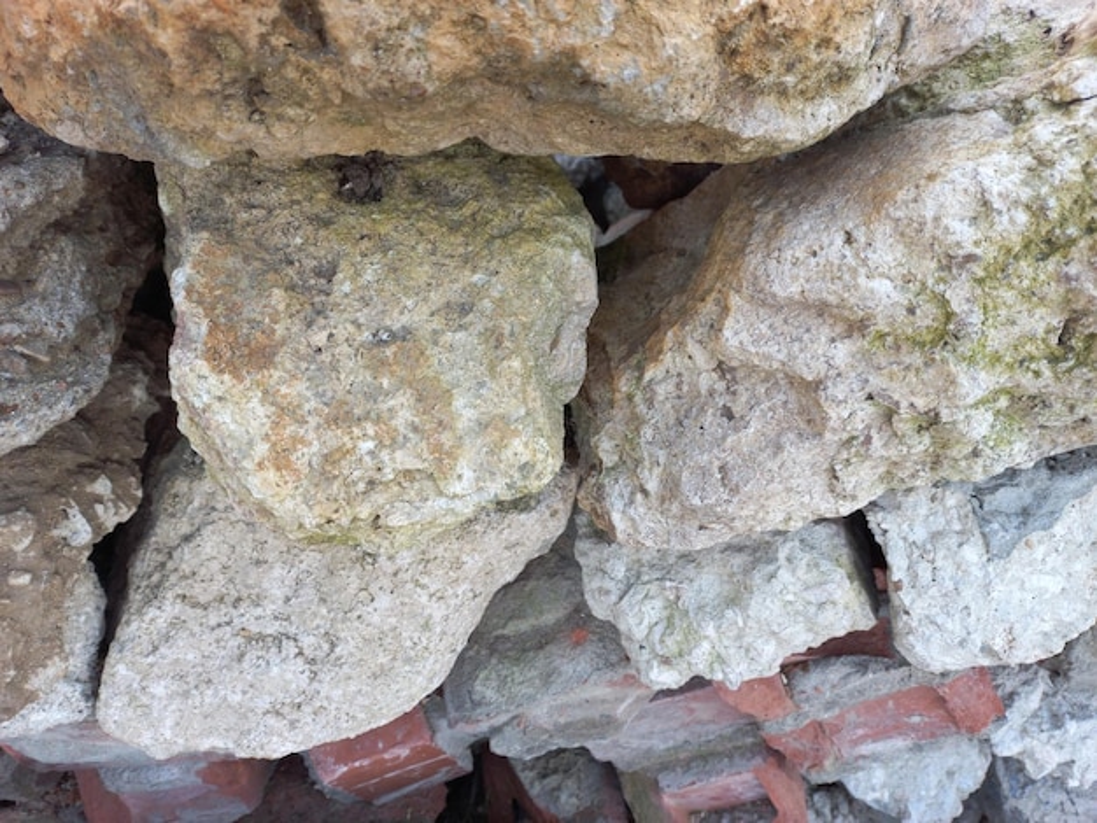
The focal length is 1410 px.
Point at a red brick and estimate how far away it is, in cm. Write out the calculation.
Pixel: (892, 722)
Opposite edges: (775, 748), (996, 694)
Size in the image = √((996 − 775)² + (748 − 694)²) = 228 px
True size ≈ 14.1 cm
Distance from the camera = focal length × true size ÷ size in the image = 1410 × 14.1 ÷ 228 = 87.2 cm
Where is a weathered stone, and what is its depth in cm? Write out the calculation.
Pixel: (295, 620)
Opposite edges: (106, 662), (561, 529)
Size in the image = √((561 − 106)² + (662 − 529)²) = 474 px
True size ≈ 23.8 cm
Distance from the camera = focal length × true size ÷ size in the image = 1410 × 23.8 ÷ 474 = 70.8 cm
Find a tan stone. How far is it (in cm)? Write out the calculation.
Pixel: (377, 333)
Opposite edges: (174, 344), (587, 319)
Size in the image = √((587 − 174)² + (344 − 319)²) = 414 px
True size ≈ 17.8 cm
Distance from the camera = focal length × true size ÷ size in the image = 1410 × 17.8 ÷ 414 = 60.6 cm
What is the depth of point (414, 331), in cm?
60.6
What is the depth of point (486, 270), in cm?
61.8
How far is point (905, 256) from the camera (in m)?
0.58
